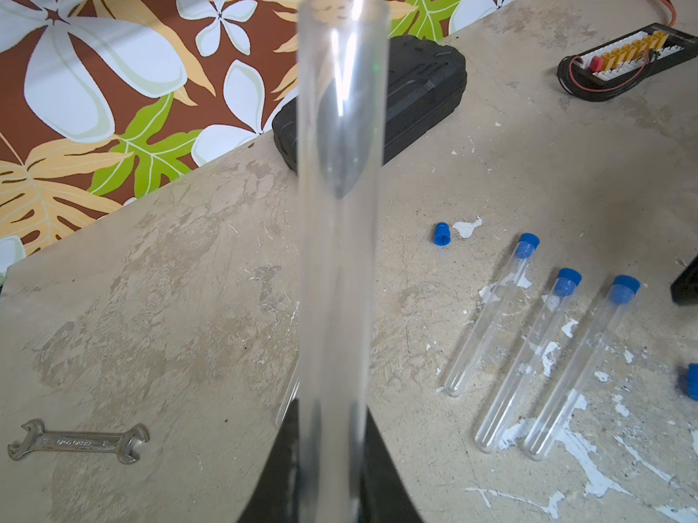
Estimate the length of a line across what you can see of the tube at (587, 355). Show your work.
Physical span ≈ 15.8 cm
Edges: (531, 457), (631, 277)
Span in the image = √((631 − 531)² + (457 − 277)²) = 206 px
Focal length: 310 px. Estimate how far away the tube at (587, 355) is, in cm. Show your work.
Depth = focal length × physical span ÷ span in the image = 310 × 15.8 ÷ 206 = 23.8 cm
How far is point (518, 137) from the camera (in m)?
0.38
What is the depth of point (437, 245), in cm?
32.4
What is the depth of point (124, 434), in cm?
28.6
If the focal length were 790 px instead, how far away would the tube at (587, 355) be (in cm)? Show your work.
Depth = focal length × physical span ÷ span in the image = 790 × 15.8 ÷ 206 = 60.6 cm
